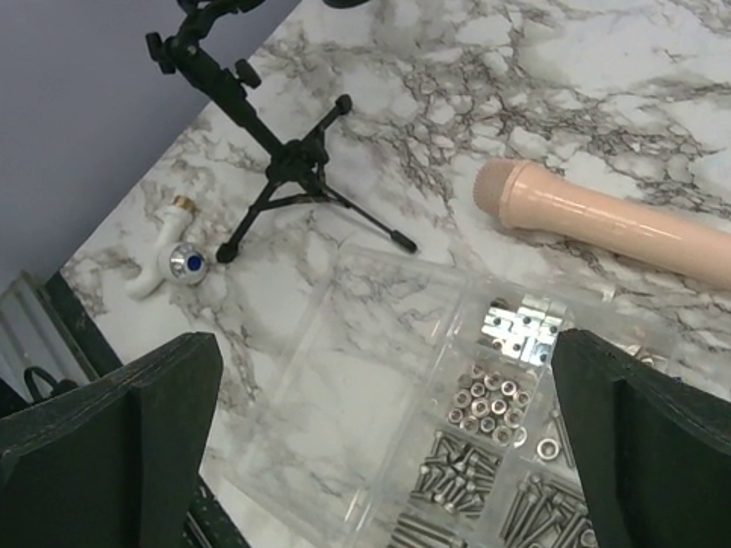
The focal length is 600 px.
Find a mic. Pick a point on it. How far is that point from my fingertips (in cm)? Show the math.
Where the fingertips would meet: pixel (385, 347), depth ≈ 14.9 cm
Mic: pixel (518, 193), depth ≈ 40.5 cm
Forward = object depth - fingertip depth = 40.5 - 14.9 = 25.6 cm
Right of the fingertips ≈ 8.0 cm
Down from the fingertips ≈ -7.1 cm
Straight-line distance = sqrt(forward^2 + right^2 + down^2) = sqrt(25.6^2 + 8.0^2 + (-7.1)^2) = 27.7 cm
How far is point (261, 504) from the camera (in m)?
0.428
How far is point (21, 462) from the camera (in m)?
0.074
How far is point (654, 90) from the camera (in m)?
0.451
